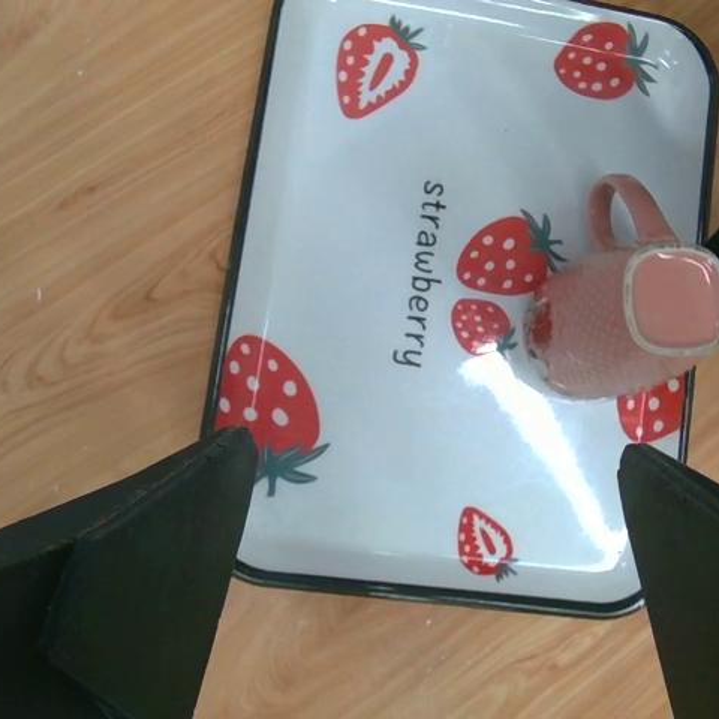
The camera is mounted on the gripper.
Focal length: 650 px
1. I need the white strawberry tray at pixel column 456, row 111 at the pink mug. Do I move it left or right in the picture?
A: right
B: left
A
2. In this photo, which way must the pink mug travel vertically to reach the white strawberry tray at pixel column 456, row 111: up or down?
A: down
B: up
B
